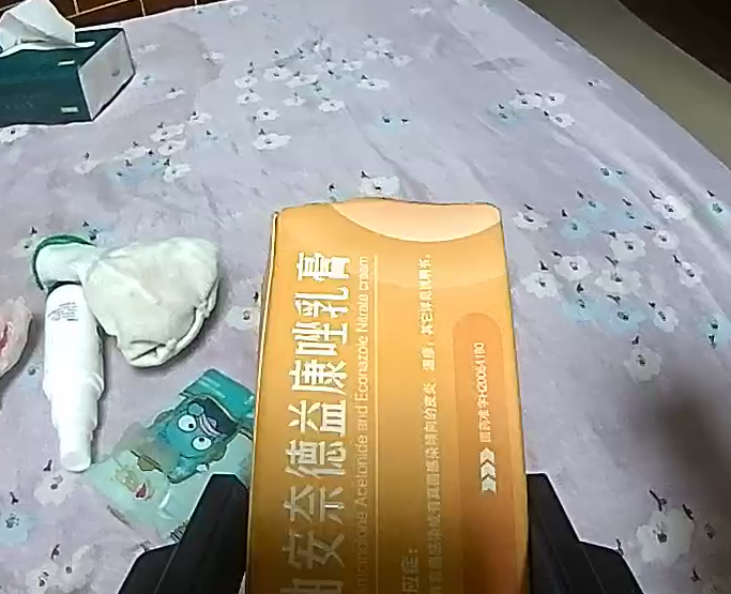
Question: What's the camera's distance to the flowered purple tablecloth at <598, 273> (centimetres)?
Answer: 33.9 cm.

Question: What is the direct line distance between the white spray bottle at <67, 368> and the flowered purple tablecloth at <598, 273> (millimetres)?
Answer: 273 mm.

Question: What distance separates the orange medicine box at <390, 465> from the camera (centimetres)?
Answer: 10.5 cm.

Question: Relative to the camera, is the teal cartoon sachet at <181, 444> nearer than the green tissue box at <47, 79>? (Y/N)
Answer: Y.

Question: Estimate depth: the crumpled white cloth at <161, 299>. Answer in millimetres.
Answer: 288 mm.

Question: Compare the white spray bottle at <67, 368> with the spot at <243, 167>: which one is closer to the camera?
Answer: The white spray bottle at <67, 368>.

